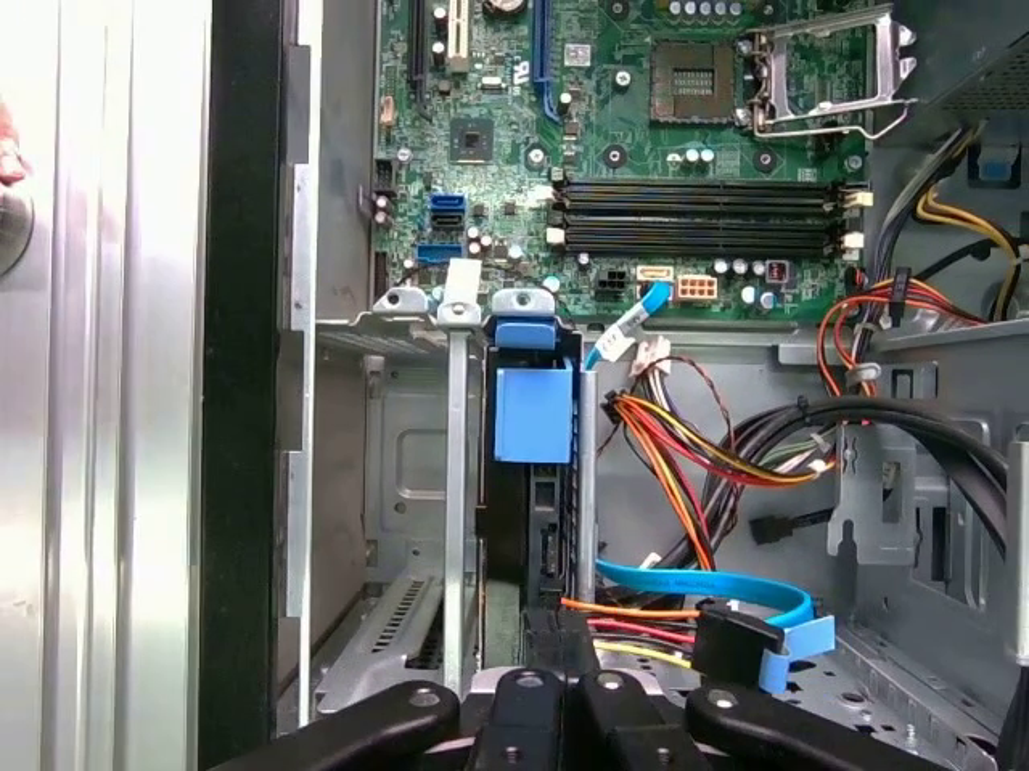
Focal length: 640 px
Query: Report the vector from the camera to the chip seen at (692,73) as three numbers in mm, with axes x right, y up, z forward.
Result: (89, 161, 316)
